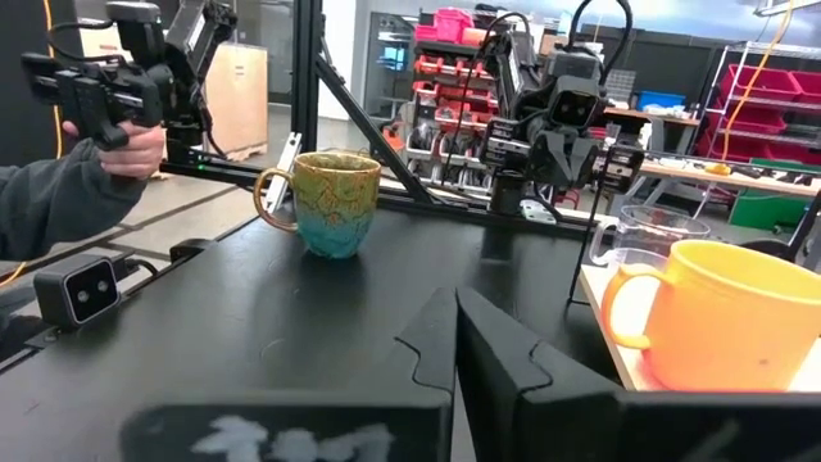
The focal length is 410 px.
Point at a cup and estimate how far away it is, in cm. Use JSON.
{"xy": [335, 179], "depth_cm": 45.2}
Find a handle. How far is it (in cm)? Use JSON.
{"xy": [289, 226], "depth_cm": 50.9}
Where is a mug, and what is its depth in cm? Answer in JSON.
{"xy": [727, 339], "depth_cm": 24.2}
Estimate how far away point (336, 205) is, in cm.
46.4
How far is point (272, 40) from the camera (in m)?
4.033
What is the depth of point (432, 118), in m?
2.340
